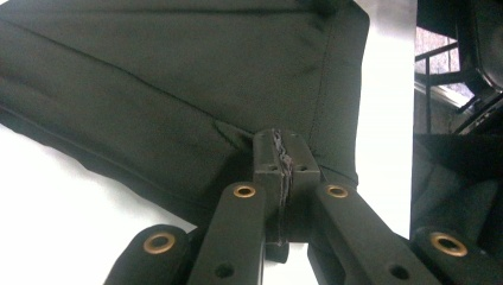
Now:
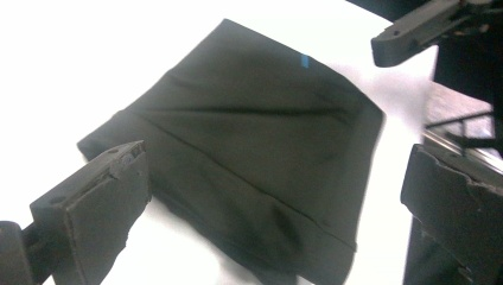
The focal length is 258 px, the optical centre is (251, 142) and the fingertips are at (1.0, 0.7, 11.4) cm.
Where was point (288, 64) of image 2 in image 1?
out of view
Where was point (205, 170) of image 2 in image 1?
[129, 95]
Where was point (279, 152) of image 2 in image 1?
[237, 66]
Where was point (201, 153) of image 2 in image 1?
[118, 71]
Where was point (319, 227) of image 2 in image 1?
[307, 159]
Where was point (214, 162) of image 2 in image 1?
[142, 83]
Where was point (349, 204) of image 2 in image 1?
[340, 129]
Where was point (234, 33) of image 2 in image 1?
out of view
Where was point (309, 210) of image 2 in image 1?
[289, 139]
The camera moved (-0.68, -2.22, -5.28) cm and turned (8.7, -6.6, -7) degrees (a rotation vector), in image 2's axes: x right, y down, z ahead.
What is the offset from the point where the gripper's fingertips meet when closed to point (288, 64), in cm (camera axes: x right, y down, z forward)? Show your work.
In image 1: out of view, so can't triangulate
Depth ≈ 26.0 cm
Right of the camera = (x - centre x) · depth / focal length = (288 - 251) · 26.0 / 258 = 3.7 cm
Down from the camera = (y - centre y) · depth / focal length = (64 - 142) · 26.0 / 258 = -7.9 cm
From the fingertips = (right, down, depth) - fingertips = (3.7, -7.9, 26.0) - (1.0, 0.7, 11.4) = (2.7, -8.6, 14.6) cm
Between the fingers? no
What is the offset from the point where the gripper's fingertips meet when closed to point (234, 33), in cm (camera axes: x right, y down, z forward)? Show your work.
In image 1: out of view, so can't triangulate
Depth ≈ 27.5 cm
Right of the camera = (x - centre x) · depth / focal length = (234 - 251) · 27.5 / 258 = -1.8 cm
Down from the camera = (y - centre y) · depth / focal length = (33 - 142) · 27.5 / 258 = -11.6 cm
From the fingertips = (right, down, depth) - fingertips = (-1.8, -11.6, 27.5) - (1.0, 0.7, 11.4) = (-2.8, -12.3, 16.1) cm
Between the fingers? no
